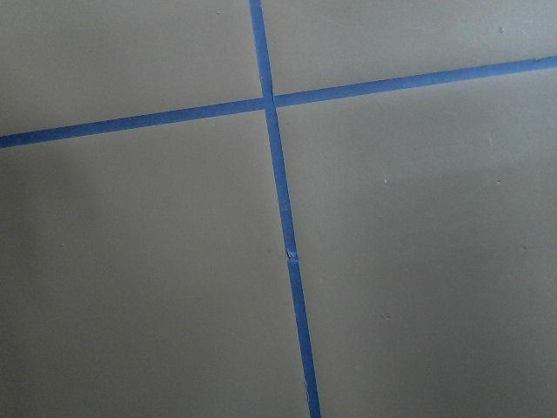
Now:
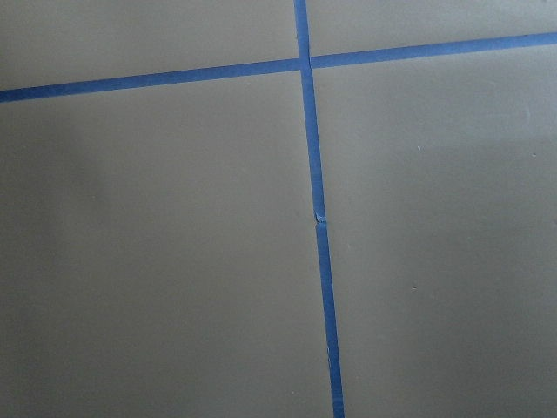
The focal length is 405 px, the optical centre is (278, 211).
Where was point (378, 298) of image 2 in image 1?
[352, 330]
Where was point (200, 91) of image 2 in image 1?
[166, 134]
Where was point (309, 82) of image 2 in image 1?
[274, 120]
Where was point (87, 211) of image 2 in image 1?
[58, 257]
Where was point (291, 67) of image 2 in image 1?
[256, 107]
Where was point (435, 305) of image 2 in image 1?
[409, 334]
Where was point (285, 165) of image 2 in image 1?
[254, 203]
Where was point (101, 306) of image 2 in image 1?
[77, 351]
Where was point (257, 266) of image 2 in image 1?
[231, 304]
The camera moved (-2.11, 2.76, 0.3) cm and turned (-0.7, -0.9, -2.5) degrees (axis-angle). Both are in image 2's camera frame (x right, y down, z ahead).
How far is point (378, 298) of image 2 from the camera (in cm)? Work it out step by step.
Same point in image 1: (352, 330)
Lens distortion: small
Corrected for the turn = (352, 330) rotated by (0.7, 0.9, 2.5) degrees = (353, 328)
Disparity in y = 328 - 298 = 30 px
Pixels from centre = 328 - 211 = 117 px
Depth = (focal length * move down - pixels from centre * move ahead) / disparity = (405 * 2.76 - 117 * 0.3) / 30 = (1117.8 - 35.1) / 30 = 1082.7 / 30 = 36.1 cm
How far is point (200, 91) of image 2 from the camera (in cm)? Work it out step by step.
Same point in image 1: (166, 134)
Lens distortion: small
Corrected for the turn = (166, 134) rotated by (0.7, 0.9, 2.5) degrees = (176, 125)
Disparity in y = 125 - 91 = 34 px
Pixels from centre = 125 - 211 = -86 px
Depth = (focal length * move down - pixels from centre * move ahead) / disparity = (405 * 2.76 - (-86) * 0.3) / 34 = (1117.8 - (-25.8)) / 34 = 1143.6 / 34 = 33.6 cm
